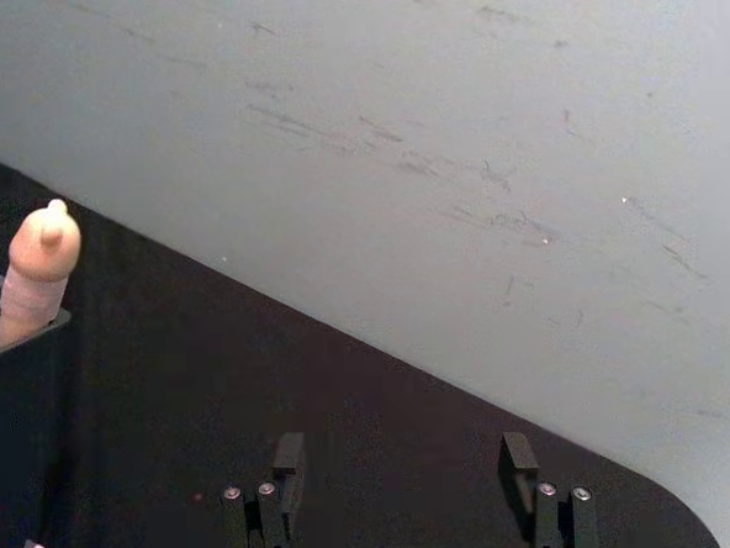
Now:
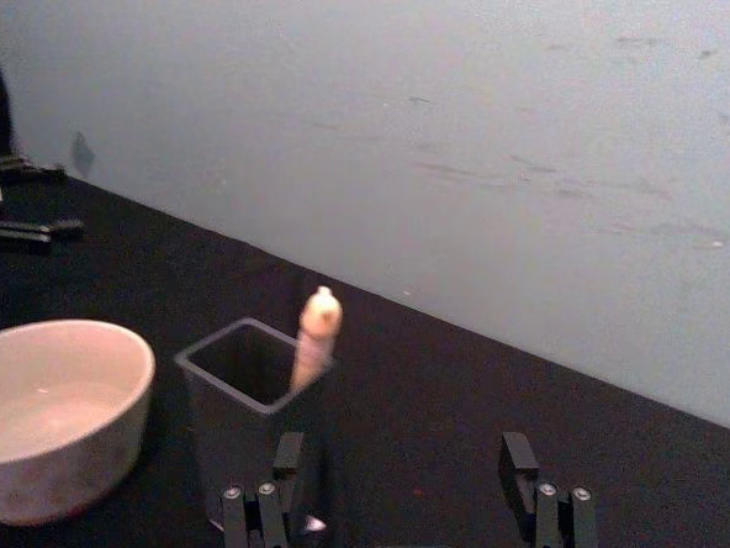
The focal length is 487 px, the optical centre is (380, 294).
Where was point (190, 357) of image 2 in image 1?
out of view
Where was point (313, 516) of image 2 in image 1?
[32, 540]
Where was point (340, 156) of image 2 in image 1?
[156, 79]
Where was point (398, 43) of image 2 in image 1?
out of view
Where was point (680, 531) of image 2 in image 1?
[484, 530]
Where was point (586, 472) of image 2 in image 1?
[399, 469]
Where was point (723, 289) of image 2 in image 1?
[544, 287]
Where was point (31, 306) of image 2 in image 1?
out of view
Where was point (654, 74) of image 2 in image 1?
[510, 54]
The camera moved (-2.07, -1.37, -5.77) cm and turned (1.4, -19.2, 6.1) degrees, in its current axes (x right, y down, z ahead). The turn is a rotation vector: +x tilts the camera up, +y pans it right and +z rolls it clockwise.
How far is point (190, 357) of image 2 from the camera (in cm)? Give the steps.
Same point in image 1: out of view, so can't triangulate
Depth ≈ 24.3 cm
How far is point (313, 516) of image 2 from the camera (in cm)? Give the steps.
Same point in image 1: (32, 540)
Lens distortion: small
Corrected for the turn = (32, 540) rotated by (-1.4, 19.2, -6.1) degrees = (258, 541)
Shift in x = 258 - 313 = -55 px
Pixels from centre = 258 - 380 = -122 px
Depth = (focal length × move right - pixels from centre × move ahead) / shift = (487 × (-2.07) - (-122) × (-5.77)) / (-55) = (-1008.09 - 703.94) / (-55) = -1712.03 / (-55) = 31.1 cm
